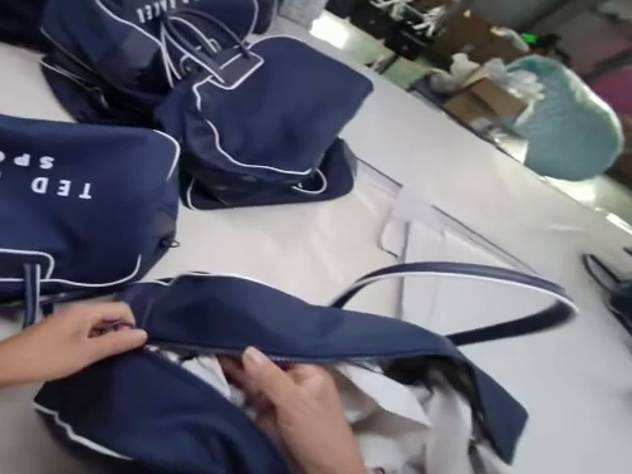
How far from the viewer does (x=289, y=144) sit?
2.139 feet

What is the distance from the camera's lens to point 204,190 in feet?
2.20

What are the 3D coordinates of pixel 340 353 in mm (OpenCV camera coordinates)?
(15, 120, 342)

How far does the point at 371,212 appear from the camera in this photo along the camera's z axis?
1028mm

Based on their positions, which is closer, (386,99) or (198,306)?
(198,306)

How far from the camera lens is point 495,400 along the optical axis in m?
0.47

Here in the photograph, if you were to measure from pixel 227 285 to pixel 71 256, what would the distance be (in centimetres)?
27.2

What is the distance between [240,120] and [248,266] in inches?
14.20

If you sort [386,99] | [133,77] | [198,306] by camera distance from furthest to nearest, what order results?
[386,99]
[133,77]
[198,306]

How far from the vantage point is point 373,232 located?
984 mm

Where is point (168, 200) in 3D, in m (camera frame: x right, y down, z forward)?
(-0.207, -0.068, 0.527)

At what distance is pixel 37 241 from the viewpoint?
43.9 centimetres

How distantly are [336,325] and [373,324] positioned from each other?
4.3 cm

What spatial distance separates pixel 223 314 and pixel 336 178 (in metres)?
0.66

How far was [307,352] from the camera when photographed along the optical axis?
330mm

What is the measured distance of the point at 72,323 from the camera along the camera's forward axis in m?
0.30

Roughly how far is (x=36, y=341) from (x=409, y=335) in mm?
312

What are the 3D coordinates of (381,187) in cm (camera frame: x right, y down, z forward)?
(16.5, -17.8, 110.5)

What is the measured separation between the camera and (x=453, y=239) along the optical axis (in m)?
1.18

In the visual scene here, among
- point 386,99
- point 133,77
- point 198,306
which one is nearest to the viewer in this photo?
point 198,306

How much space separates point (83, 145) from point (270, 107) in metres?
0.36
